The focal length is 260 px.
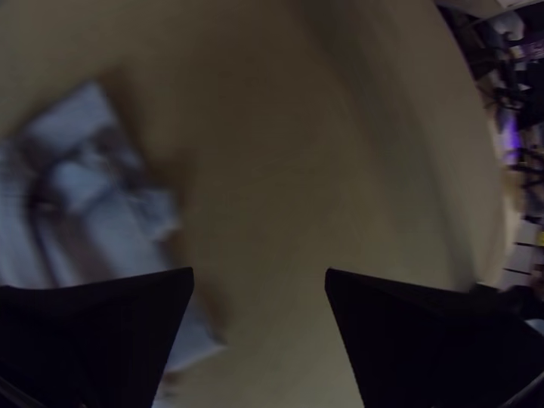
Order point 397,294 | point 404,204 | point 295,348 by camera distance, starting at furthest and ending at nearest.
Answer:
1. point 404,204
2. point 295,348
3. point 397,294

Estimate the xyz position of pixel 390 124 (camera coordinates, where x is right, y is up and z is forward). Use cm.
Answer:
(13.5, 9.1, 26.7)

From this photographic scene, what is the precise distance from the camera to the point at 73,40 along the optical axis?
0.143 metres

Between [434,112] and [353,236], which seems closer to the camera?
[353,236]

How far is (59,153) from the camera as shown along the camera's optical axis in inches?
5.55

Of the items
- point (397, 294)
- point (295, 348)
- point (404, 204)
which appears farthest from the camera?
point (404, 204)

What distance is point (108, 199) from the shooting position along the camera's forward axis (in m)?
0.153

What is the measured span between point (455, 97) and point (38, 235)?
1.888 ft

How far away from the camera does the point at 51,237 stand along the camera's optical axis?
0.452 ft

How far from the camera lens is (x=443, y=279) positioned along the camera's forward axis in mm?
311

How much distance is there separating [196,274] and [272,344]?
95 mm

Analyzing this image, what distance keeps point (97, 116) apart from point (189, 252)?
4.85 inches

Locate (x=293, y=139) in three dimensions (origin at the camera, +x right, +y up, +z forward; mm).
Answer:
(19, 55, 219)

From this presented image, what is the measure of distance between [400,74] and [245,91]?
0.719 ft

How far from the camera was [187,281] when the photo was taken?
0.095m

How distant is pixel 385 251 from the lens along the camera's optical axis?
25.9cm

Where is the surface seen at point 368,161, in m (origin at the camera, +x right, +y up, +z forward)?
(0.098, 0.043, 0.251)

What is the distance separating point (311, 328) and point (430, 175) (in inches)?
9.42

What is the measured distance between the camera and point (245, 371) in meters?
0.198

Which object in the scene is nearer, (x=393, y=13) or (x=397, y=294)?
(x=397, y=294)

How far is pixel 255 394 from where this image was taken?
20.1 centimetres

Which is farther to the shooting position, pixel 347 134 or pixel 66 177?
pixel 347 134

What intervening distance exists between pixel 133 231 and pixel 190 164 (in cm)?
6.4
